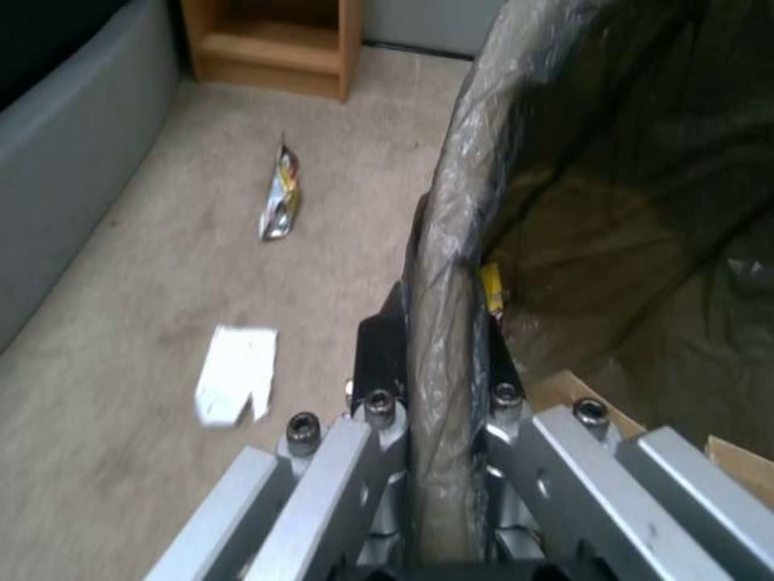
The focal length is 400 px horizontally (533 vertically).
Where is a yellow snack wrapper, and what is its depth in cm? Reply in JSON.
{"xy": [280, 198], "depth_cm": 77.1}
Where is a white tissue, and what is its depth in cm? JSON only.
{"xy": [237, 384], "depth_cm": 56.8}
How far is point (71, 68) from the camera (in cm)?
63.5
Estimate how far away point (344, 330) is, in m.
0.643
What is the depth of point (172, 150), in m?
0.857
